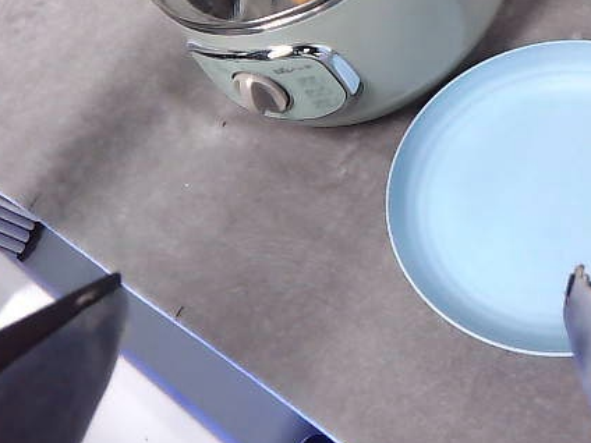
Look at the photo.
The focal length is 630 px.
the plate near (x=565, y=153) sideways correction = Right 0.136m.
fingertips to the plate along approach axis = 0.255m.
